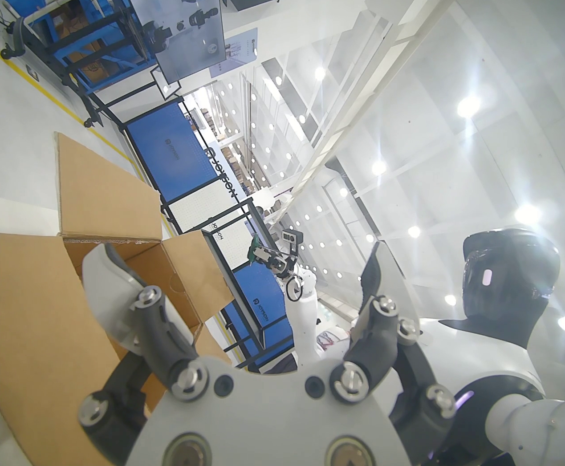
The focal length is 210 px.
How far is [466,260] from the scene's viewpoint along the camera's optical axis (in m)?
0.56

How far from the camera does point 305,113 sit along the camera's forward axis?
17.223 ft

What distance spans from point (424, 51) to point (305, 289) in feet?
17.96

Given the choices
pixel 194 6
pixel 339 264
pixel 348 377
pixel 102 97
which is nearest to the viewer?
pixel 348 377

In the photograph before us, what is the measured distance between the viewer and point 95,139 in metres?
2.16

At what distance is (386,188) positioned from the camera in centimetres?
516.0

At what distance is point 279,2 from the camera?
2865 millimetres

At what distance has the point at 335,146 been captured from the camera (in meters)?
5.68

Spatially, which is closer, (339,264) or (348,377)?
(348,377)

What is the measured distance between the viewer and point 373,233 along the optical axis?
5.88 metres

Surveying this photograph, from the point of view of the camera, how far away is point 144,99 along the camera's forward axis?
9.516 feet

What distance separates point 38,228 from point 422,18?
20.094 feet

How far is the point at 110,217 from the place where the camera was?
272mm

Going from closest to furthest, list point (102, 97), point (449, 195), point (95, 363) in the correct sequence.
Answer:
point (95, 363), point (102, 97), point (449, 195)

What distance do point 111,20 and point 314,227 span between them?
613.2 cm

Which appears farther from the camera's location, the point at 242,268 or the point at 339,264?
the point at 339,264

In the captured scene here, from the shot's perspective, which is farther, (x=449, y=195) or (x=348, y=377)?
(x=449, y=195)

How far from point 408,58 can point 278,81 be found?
2.70 m

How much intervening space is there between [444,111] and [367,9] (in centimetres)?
235.7

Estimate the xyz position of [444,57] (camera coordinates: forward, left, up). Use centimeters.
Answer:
(377.1, -297.7, 322.7)

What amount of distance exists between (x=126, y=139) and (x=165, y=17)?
1.97 meters

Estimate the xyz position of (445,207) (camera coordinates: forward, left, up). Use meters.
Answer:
(4.242, -3.215, 0.508)

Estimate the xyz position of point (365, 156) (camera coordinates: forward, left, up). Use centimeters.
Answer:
(530.4, -202.8, 186.4)
